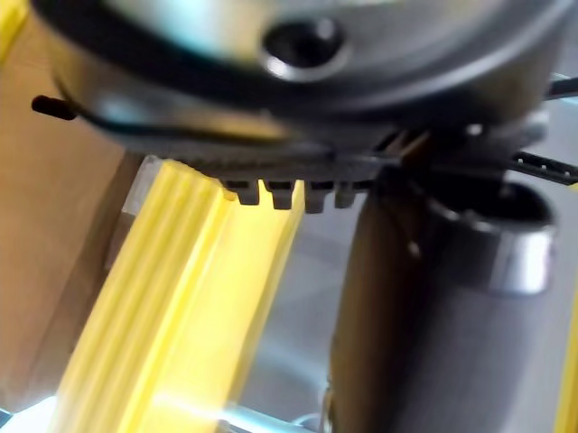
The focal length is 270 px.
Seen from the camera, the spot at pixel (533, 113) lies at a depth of 5.2 centimeters.
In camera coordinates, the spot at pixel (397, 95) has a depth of 4.7 centimeters.
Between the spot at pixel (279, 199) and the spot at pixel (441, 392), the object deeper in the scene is the spot at pixel (279, 199).
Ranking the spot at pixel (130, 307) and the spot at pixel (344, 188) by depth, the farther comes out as the spot at pixel (130, 307).
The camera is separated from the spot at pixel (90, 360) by 15.2 centimeters.
